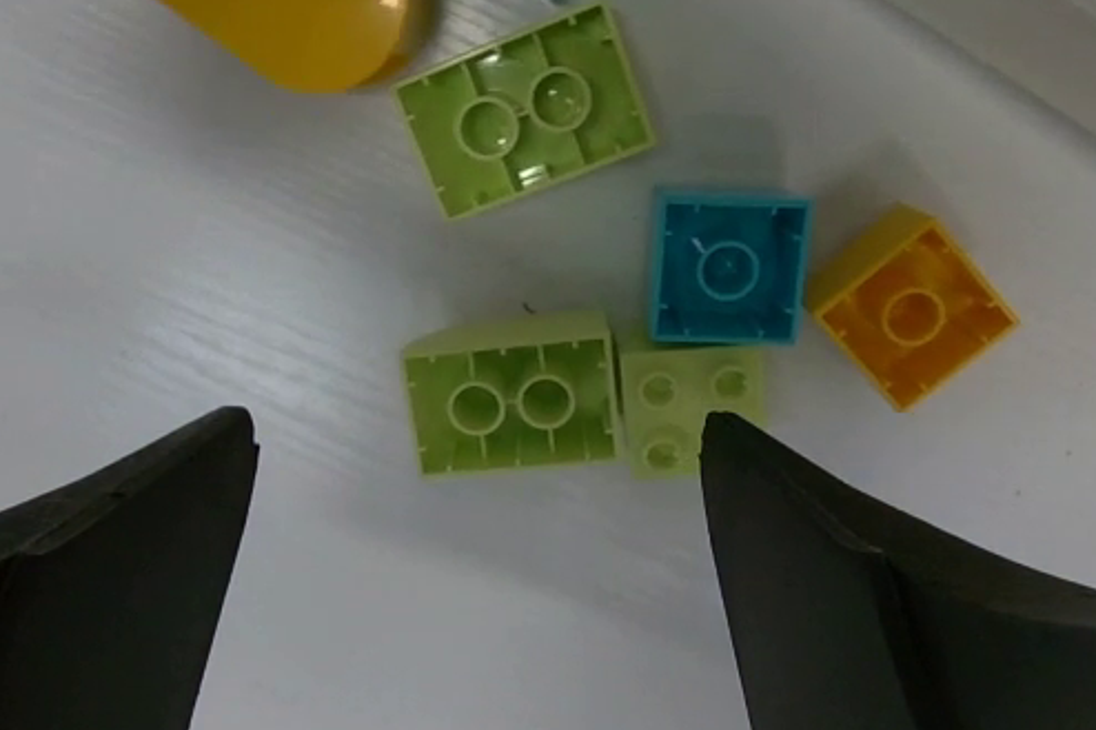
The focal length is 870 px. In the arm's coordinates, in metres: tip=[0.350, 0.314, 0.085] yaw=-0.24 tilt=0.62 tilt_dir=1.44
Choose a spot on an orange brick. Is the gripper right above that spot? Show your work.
Orange brick: pixel (912, 309)
Spot straight below the gripper: (500, 348)
Gap right in the picture ~ 0.090 m
Gap up in the picture ~ 0.011 m
Picture right, in the arm's axes = (cos(yaw), sin(yaw)) = (cos(-0.24), sin(-0.24)) = (0.971, -0.238)
Picture up, in the arm's axes = (-sin(yaw), cos(yaw)) = (0.238, 0.971)
Move = gap right * picture right + gap up * picture up = 0.090 * (0.971, -0.238) + 0.011 * (0.238, 0.971) = (0.090, -0.011) m
Target = tip + move = (0.350, 0.314) + (0.090, -0.011) = (0.440, 0.303) m
Length of the move = sqrt(0.090**2 + (-0.011)**2) = 0.091 m
Lined up (within 0.02 m)? 0.091 >= 0.02, so no
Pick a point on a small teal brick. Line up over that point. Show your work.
Small teal brick: pixel (726, 265)
Spot straight below the gripper: (500, 348)
Gap right in the picture ~ 0.050 m
Gap up in the picture ~ 0.020 m
Picture right, in the arm's axes = (cos(yaw), sin(yaw)) = (cos(-0.24), sin(-0.24)) = (0.971, -0.238)
Picture up, in the arm's axes = (-sin(yaw), cos(yaw)) = (0.238, 0.971)
Move = gap right * picture right + gap up * picture up = 0.050 * (0.971, -0.238) + 0.020 * (0.238, 0.971) = (0.053, 0.008) m
Target = tip + move = (0.350, 0.314) + (0.053, 0.008) = (0.403, 0.322) m
Length of the move = sqrt(0.053**2 + 0.008**2) = 0.054 m
Lined up before the move (within 0.02 m)? 0.054 >= 0.02, so no
